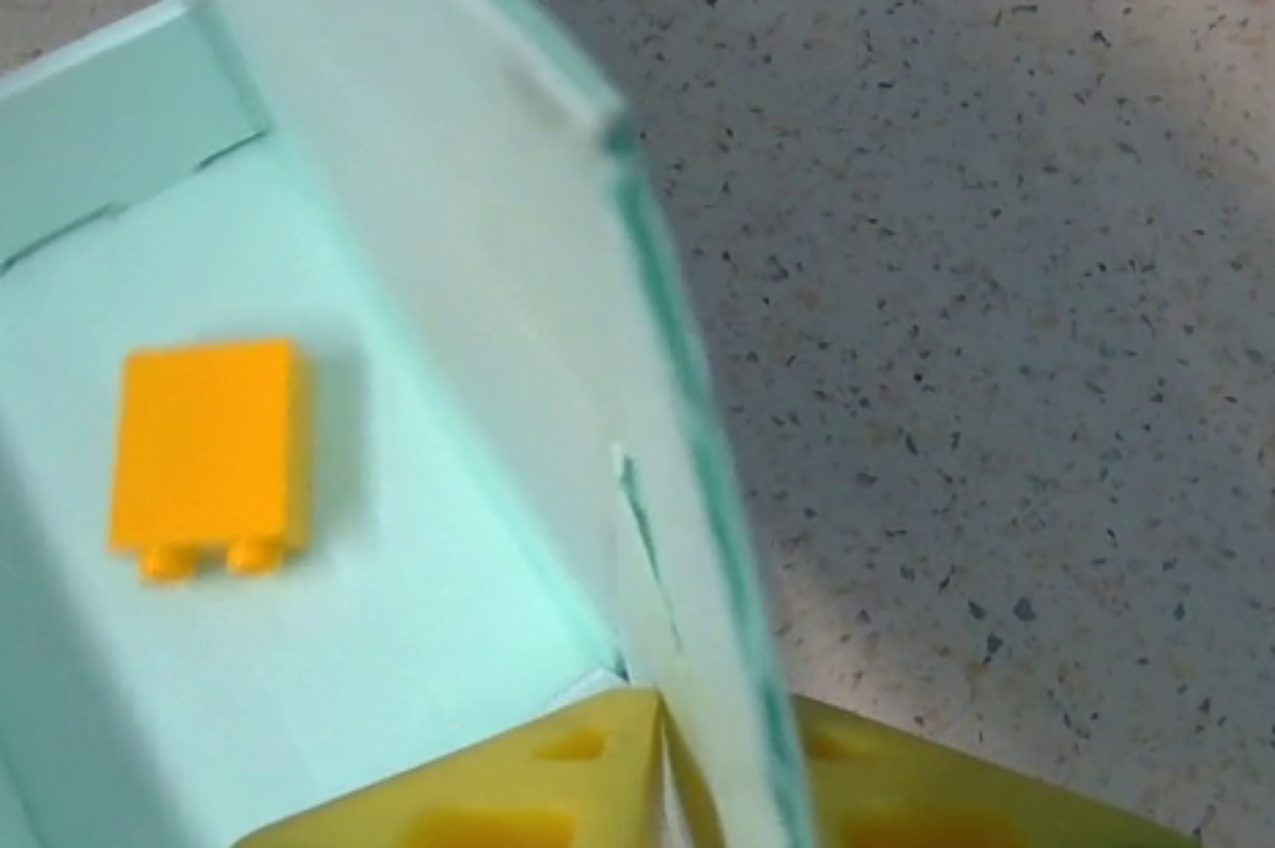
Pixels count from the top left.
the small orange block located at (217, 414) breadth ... 3 centimeters
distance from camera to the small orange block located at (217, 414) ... 20 centimeters
